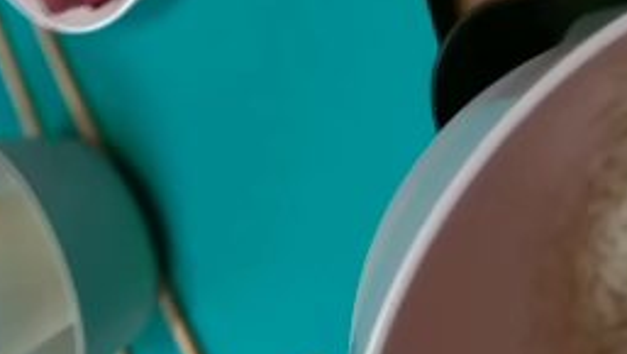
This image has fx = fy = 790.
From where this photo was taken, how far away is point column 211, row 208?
32.6 cm
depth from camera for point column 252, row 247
31.5 cm
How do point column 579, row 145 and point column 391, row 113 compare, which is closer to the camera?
point column 579, row 145
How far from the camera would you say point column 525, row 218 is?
12.1 cm
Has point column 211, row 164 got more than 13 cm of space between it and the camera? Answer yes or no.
yes
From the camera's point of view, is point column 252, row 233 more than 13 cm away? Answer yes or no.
yes
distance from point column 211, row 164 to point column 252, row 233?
3.2 cm
